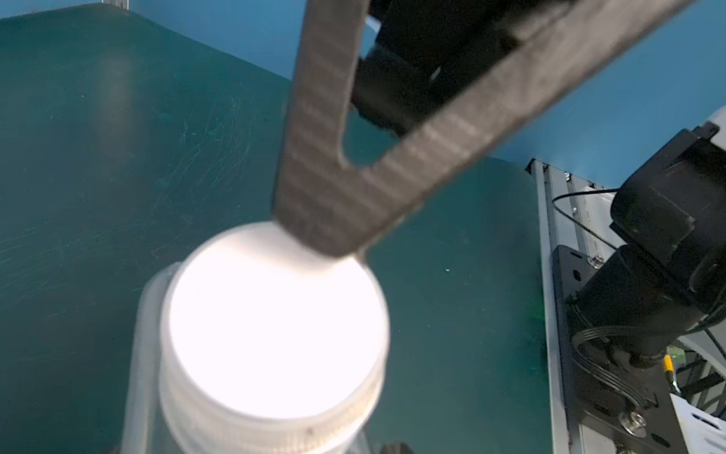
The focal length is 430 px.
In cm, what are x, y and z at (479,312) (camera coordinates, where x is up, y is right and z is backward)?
(-6.1, 8.4, -36.3)

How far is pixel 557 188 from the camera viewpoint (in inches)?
22.78

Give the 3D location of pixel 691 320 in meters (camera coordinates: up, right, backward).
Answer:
(-0.055, 0.204, -0.335)

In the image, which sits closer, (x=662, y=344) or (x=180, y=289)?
(x=180, y=289)

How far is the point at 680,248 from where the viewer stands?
305 mm

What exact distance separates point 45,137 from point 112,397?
0.793 ft

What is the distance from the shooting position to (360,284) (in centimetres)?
7.4

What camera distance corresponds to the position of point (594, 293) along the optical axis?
0.370 m

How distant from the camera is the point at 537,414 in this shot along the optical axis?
311 millimetres

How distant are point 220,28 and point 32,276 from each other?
501mm

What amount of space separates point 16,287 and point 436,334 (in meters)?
0.277

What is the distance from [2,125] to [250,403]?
39.6 cm

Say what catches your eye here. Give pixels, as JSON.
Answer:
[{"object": "small round screw cap", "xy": [275, 325]}]

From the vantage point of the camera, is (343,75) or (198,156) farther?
(198,156)

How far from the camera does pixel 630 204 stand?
32.8cm

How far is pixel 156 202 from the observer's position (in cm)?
31.0

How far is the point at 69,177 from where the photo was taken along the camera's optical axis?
29.3 centimetres

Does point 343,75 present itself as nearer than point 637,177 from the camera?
Yes
